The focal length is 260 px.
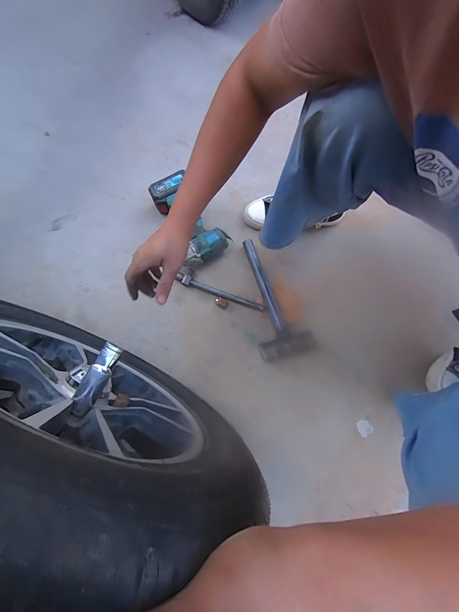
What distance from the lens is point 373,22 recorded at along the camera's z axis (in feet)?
0.540

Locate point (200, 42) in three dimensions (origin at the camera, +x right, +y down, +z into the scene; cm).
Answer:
(-11.2, -101.6, 86.9)

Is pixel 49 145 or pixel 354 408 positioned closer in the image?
pixel 354 408

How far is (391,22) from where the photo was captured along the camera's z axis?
160 millimetres

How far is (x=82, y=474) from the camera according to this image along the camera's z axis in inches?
5.59

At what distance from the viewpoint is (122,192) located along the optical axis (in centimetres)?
71.4

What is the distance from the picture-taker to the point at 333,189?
348 mm

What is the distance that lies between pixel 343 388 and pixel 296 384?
0.098m

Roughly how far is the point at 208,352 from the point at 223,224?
35.4 cm

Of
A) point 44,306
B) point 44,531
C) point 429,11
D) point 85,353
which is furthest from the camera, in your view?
point 44,306

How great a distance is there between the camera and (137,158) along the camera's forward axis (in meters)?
0.797

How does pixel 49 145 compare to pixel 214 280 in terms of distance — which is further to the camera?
pixel 49 145

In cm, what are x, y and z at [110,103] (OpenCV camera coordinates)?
(-44.9, -76.7, 85.0)

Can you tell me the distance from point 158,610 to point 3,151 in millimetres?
1118

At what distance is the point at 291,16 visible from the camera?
20.9cm

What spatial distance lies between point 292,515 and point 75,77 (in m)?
1.459

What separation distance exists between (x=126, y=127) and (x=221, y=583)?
1.112 metres

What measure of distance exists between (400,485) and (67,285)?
84.5 centimetres

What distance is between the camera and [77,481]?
0.137 m

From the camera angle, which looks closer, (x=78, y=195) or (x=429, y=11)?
(x=429, y=11)

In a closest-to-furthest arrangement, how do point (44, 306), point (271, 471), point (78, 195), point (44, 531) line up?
point (44, 531), point (271, 471), point (44, 306), point (78, 195)

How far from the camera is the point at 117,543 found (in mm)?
134

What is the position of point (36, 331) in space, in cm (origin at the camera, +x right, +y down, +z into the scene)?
(-31.2, 3.7, 39.6)
